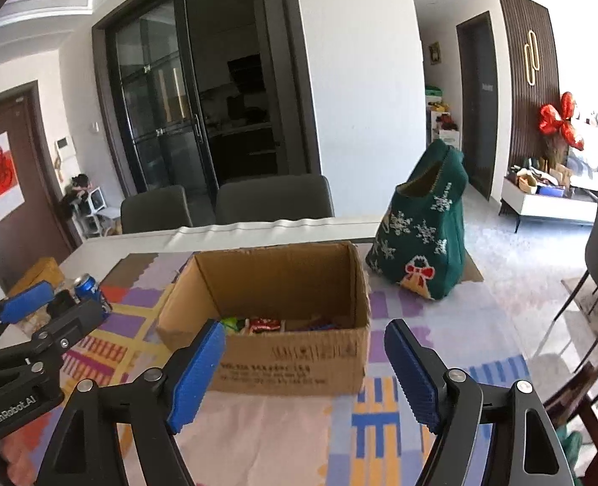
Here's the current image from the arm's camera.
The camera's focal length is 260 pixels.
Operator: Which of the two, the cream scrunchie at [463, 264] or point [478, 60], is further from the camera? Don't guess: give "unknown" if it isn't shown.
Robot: unknown
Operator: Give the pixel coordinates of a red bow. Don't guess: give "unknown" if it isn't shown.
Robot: [425, 271]
